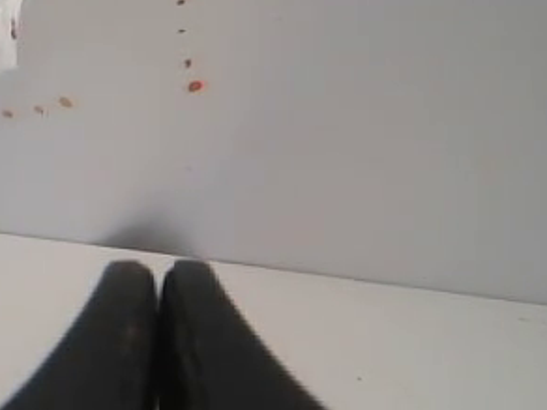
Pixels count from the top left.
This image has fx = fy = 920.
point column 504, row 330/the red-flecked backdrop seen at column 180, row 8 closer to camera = The red-flecked backdrop seen at column 180, row 8.
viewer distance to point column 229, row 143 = 601 mm.
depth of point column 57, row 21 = 557 mm.
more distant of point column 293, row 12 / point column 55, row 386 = Point column 293, row 12.
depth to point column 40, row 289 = 642 mm.
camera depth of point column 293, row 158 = 602 mm.
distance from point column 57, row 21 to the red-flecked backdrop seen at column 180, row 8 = 81 mm.
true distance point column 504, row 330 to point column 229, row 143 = 211 mm.
